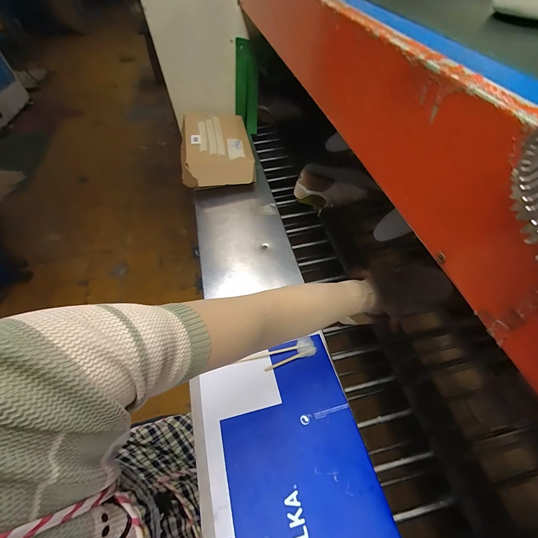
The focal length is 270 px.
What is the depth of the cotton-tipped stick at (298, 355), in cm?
51.8
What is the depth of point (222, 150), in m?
0.856
